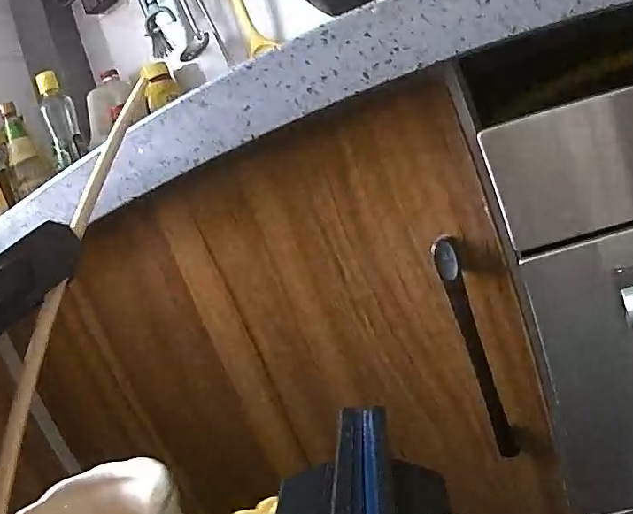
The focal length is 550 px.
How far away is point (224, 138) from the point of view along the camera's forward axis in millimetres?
307

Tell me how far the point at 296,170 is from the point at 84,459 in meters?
0.386

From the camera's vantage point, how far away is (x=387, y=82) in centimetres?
27.2

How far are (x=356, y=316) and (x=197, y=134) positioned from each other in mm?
148

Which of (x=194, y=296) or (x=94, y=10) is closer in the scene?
(x=194, y=296)

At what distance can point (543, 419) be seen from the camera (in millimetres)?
319

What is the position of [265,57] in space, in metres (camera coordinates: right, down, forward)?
(-0.029, -0.109, 0.285)

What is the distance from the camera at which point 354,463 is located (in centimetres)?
9.9

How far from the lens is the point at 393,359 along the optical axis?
0.343 m

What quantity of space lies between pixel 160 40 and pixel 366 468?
3.105 ft

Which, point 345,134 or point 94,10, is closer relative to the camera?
point 345,134

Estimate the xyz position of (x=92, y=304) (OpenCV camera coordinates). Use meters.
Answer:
(-0.185, 0.037, 0.422)

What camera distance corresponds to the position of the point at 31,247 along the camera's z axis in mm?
149

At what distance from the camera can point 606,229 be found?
0.911 ft

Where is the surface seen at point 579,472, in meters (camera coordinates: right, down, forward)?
(0.180, 0.147, 0.322)

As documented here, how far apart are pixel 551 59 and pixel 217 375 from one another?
324 millimetres

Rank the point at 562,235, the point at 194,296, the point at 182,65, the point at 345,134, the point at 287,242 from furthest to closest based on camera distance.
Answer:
the point at 182,65, the point at 194,296, the point at 287,242, the point at 345,134, the point at 562,235

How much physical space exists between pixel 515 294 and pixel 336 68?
16.3cm

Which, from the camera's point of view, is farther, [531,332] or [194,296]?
[194,296]

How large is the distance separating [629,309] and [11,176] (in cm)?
85.6

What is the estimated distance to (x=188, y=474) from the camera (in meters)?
0.446

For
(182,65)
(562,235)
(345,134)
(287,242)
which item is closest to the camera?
(562,235)

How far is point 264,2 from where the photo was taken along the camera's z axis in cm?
86.1
